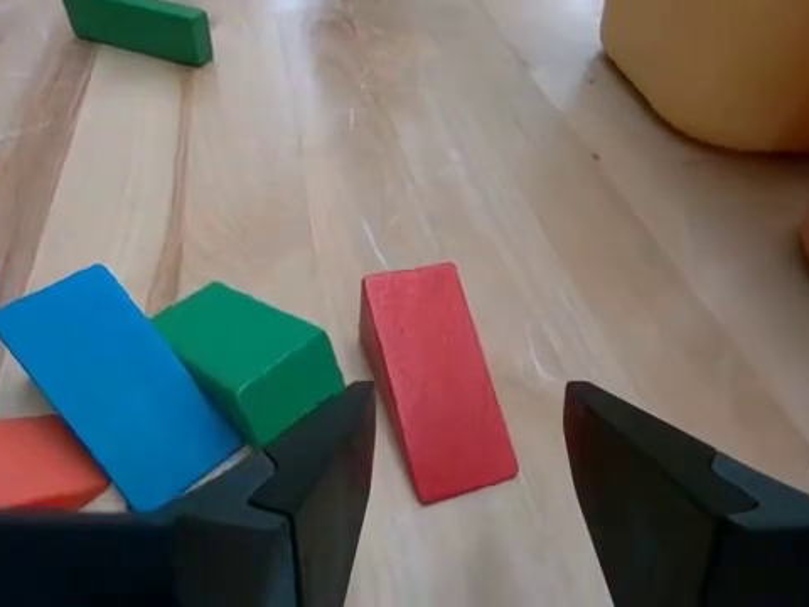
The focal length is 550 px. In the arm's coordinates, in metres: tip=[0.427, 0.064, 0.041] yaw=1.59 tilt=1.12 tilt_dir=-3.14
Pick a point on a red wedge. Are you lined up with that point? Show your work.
Red wedge: at (437, 380)
Spot straight below the gripper: (453, 499)
Error right in the image ~ -0.004 m
Error up in the image ~ 0.029 m
Image right, in the arm's axes = (cos(yaw), sin(yaw)) = (cos(1.59), sin(1.59)) = (-0.019, 1.000)
Image up, in the arm's axes = (-sin(yaw), cos(yaw)) = (-1.000, -0.019)
Move = error right * image right + error up * image up = -0.004 * (-0.019, 1.000) + 0.029 * (-1.000, -0.019) = (-0.029, -0.005) m
Target = tip + move = (0.427, 0.064) + (-0.029, -0.005) = (0.398, 0.059) m
Length of the move = sqrt((-0.029)**2 + (-0.005)**2) = 0.029 m
Lined up (within 0.02 m)? 0.029 >= 0.02, so no
